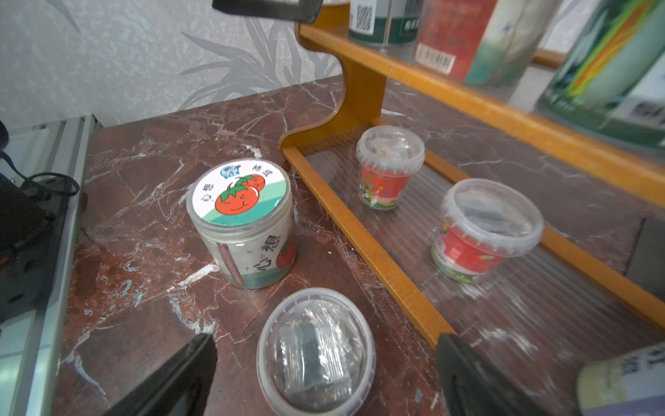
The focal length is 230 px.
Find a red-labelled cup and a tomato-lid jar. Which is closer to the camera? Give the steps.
Red-labelled cup: at (390, 169), depth ~ 22.7 cm
Tomato-lid jar: at (241, 223), depth ~ 17.0 cm
Depths: 17.0 < 22.7
Closer to the camera: tomato-lid jar
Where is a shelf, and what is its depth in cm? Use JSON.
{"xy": [361, 90], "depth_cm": 35.8}
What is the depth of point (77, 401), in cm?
17.0
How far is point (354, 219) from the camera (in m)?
0.26
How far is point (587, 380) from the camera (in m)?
0.16
